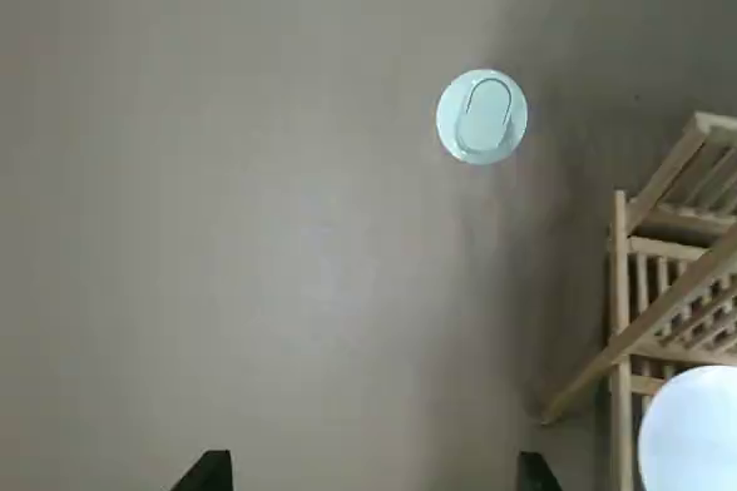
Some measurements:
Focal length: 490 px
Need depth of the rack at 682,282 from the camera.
36.0 centimetres

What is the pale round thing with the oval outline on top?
It looks like a small white disc-shaped device or lid with a raised oval on it.

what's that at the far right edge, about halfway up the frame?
A slatted wooden rack

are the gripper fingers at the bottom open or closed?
They're open, with a wide gap between them.

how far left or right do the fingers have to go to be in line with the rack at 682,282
right by 21.3 centimetres

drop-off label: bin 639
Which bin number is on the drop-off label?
The drop-off label says bin 639.

